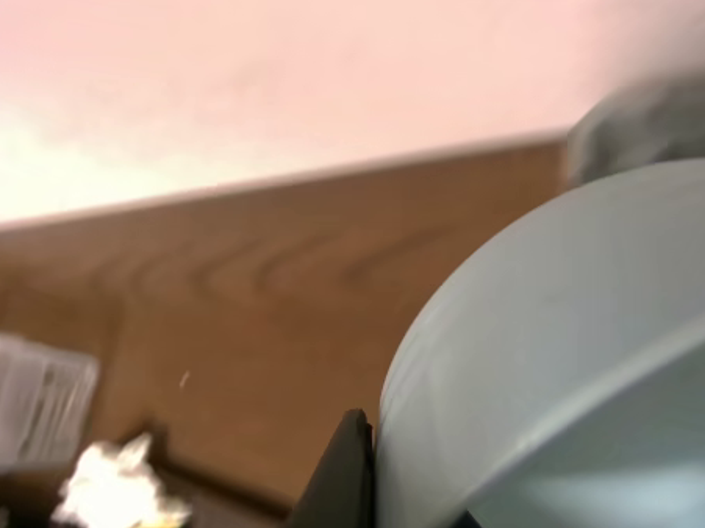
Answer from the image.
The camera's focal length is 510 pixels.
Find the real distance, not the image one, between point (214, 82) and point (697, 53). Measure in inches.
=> 12.6 inches.
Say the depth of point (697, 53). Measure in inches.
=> 11.3 inches.
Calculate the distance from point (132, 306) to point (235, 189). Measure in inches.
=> 7.4 inches.
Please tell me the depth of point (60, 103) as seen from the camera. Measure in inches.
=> 17.8 inches.
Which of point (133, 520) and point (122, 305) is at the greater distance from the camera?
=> Point (122, 305).
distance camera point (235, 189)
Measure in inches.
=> 22.3 inches.
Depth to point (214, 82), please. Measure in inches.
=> 15.2 inches.
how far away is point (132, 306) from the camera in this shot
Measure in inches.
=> 23.7 inches.
